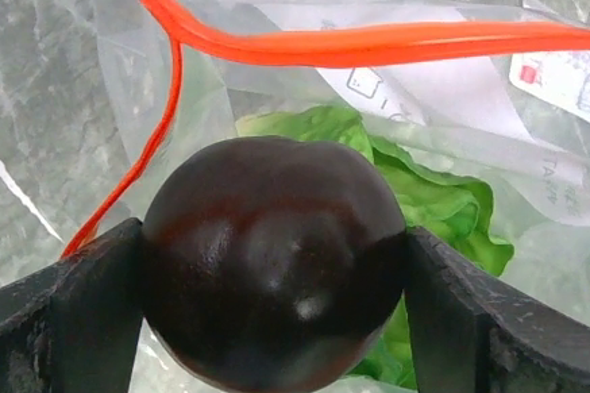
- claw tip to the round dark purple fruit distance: 0.035 meters
